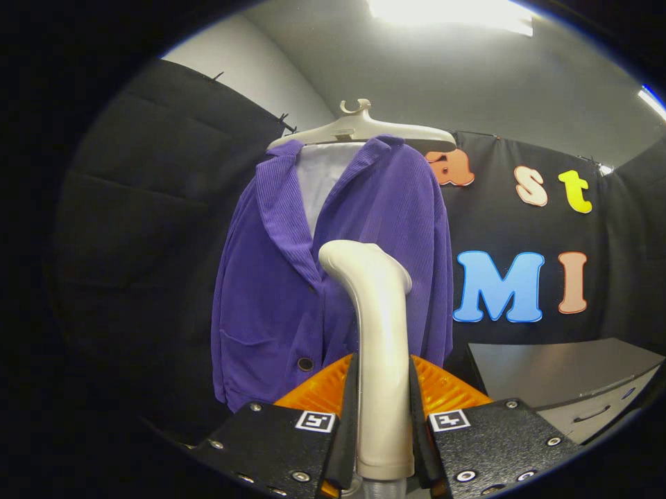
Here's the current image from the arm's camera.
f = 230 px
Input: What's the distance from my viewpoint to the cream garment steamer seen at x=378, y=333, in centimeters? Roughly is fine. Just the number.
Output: 12
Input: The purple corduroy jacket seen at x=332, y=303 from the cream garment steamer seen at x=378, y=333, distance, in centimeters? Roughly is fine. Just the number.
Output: 15
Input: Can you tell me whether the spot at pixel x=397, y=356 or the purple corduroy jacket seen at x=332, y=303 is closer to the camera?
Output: spot at pixel x=397, y=356
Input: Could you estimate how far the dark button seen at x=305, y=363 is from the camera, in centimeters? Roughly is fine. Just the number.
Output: 25
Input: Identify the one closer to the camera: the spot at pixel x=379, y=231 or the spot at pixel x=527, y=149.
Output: spot at pixel x=379, y=231
